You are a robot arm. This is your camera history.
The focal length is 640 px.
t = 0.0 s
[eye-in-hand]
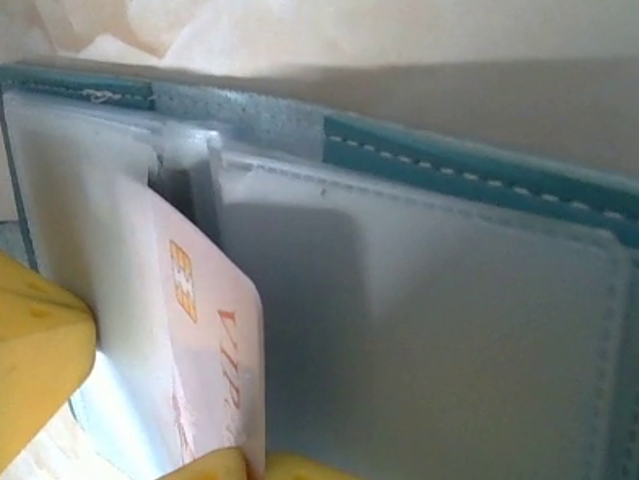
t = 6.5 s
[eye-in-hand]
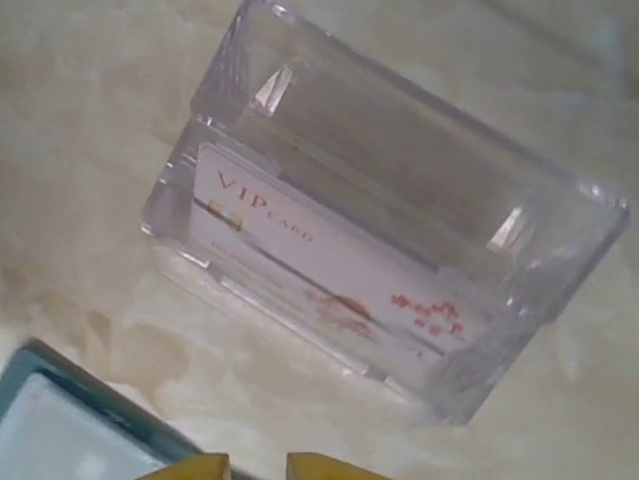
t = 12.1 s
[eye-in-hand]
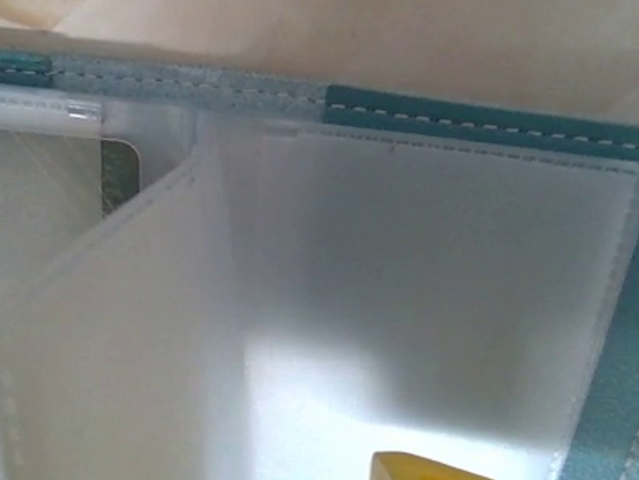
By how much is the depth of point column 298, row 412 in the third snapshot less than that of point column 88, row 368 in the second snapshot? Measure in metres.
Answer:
0.102 meters
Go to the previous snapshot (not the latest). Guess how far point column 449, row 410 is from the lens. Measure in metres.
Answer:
0.215 meters
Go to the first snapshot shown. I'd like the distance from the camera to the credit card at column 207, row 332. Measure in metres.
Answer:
0.100 meters
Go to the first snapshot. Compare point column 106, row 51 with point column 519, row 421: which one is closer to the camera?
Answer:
point column 519, row 421
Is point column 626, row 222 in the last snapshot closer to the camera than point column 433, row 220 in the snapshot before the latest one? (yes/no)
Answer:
yes
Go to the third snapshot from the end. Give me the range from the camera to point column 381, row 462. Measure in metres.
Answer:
0.101 meters
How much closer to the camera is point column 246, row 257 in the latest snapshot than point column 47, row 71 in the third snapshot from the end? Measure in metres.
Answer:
0.026 meters
